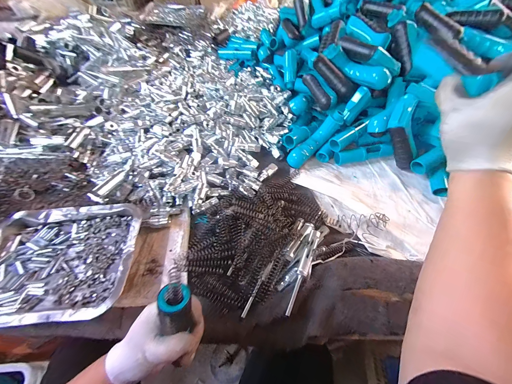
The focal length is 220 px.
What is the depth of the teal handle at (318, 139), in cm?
46.7
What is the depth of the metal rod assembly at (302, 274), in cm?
33.1
